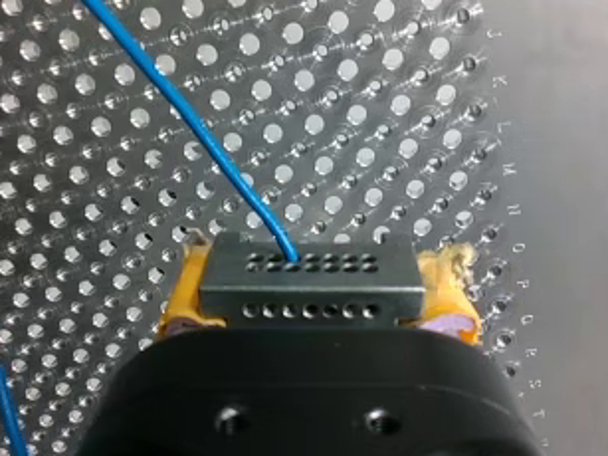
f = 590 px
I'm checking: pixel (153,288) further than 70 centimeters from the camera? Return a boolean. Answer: false
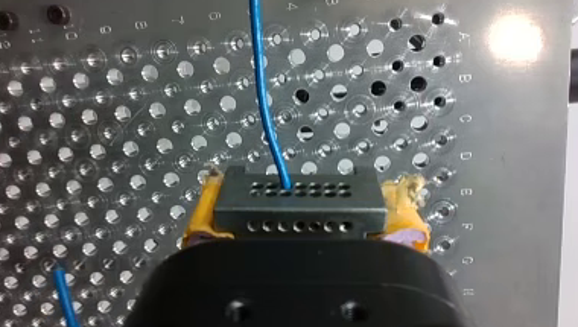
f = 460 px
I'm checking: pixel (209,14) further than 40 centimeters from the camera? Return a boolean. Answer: false
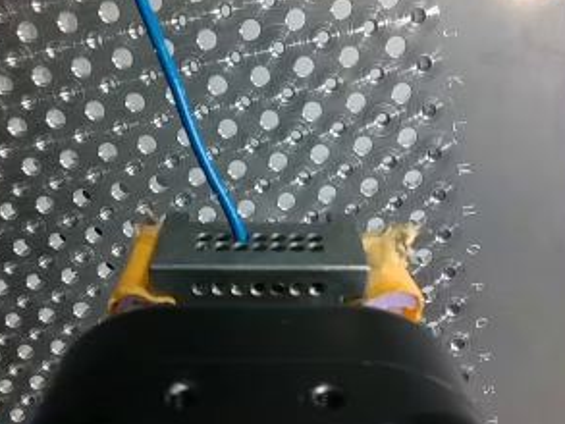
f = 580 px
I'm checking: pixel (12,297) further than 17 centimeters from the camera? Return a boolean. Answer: true
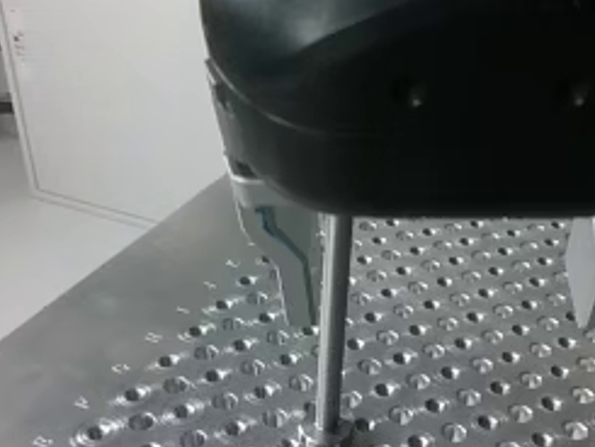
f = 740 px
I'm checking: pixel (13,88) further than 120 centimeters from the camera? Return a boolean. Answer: true
